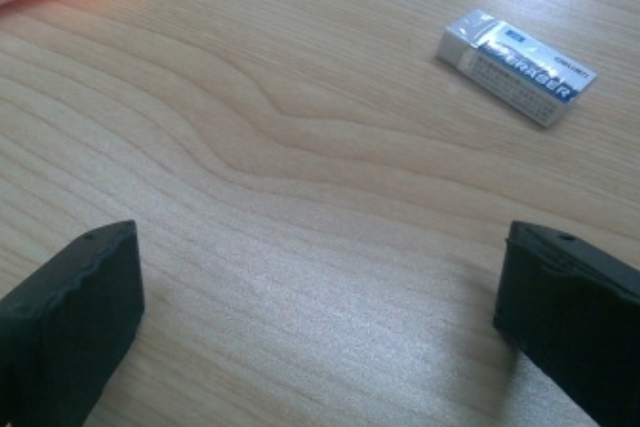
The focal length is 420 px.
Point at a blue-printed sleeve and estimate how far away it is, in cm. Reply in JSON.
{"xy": [517, 67], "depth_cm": 12.2}
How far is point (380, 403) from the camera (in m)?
0.090
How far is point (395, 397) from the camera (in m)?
0.091
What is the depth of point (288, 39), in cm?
14.4
